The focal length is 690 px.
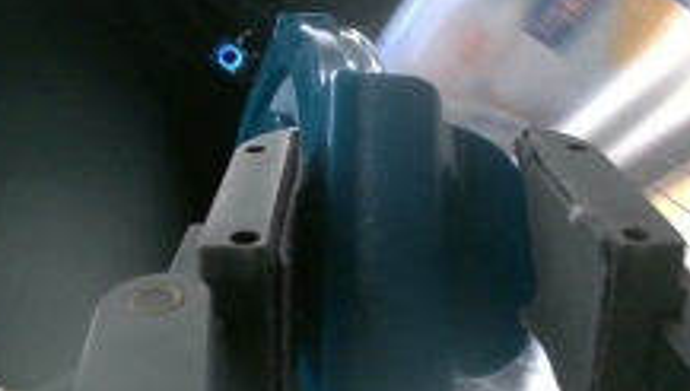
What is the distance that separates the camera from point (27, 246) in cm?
136.4

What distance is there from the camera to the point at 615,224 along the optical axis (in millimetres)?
82

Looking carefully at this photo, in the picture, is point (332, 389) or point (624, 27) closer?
point (332, 389)

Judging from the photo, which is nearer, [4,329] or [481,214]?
[481,214]

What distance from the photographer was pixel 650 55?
0.614 ft

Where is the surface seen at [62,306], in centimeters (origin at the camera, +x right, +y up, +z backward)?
(-55.0, -21.5, -136.3)

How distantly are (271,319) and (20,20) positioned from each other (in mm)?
1621

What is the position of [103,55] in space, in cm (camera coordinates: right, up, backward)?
(-54.6, 31.7, -154.4)

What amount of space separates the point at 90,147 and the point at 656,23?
56.75 inches

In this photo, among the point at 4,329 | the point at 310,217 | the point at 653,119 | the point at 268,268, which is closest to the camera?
the point at 268,268

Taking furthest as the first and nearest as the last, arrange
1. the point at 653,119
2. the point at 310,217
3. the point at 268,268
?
the point at 653,119 > the point at 310,217 > the point at 268,268

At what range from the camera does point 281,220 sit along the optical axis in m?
0.088

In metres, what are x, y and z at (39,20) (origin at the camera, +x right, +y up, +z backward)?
(-0.676, 0.388, -1.505)

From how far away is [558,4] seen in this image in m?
0.188

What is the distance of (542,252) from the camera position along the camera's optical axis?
0.333ft

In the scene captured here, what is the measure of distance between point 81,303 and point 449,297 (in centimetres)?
141.0

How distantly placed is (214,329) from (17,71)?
1567mm

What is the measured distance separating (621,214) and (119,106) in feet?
5.099

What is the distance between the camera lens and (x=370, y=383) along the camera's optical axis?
90 millimetres

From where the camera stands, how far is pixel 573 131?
0.214 meters

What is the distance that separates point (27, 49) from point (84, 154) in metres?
0.265

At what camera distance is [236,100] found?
1.644m

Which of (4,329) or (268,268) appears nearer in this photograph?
(268,268)
